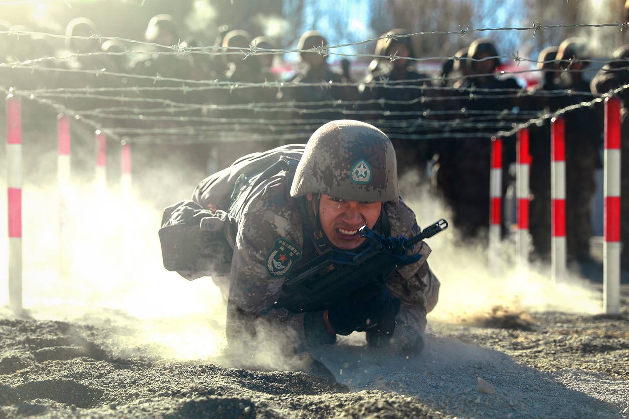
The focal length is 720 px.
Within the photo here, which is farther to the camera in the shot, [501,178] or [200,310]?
[501,178]

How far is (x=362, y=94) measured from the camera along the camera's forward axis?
7738 millimetres

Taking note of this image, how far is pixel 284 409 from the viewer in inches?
110

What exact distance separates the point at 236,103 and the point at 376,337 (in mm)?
4824

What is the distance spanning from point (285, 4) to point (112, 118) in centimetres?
1332

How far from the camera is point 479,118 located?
745 centimetres

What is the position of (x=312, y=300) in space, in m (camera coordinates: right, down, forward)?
(-0.01, 0.44, 3.50)

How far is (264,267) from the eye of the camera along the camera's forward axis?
3.61 m

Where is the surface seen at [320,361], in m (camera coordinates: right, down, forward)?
(0.03, 0.80, 3.82)

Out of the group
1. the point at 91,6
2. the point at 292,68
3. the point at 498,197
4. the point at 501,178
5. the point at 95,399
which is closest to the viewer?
the point at 95,399

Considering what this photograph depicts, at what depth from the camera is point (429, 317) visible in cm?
544

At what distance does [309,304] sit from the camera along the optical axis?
3566 mm

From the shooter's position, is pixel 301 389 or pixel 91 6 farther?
pixel 91 6

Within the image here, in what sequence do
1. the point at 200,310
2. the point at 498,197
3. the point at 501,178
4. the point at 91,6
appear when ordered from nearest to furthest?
the point at 200,310, the point at 498,197, the point at 501,178, the point at 91,6

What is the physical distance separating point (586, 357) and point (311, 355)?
159 cm

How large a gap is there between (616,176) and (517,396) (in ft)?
9.38

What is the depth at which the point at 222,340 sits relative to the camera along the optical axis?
166 inches

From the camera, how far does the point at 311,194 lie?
11.9ft

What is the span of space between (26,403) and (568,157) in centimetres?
761

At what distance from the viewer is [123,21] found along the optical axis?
10.1 meters

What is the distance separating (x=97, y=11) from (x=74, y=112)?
5524 millimetres

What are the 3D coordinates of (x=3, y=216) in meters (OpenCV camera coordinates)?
(-4.05, 0.09, 9.45)

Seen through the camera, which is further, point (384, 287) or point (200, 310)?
point (200, 310)
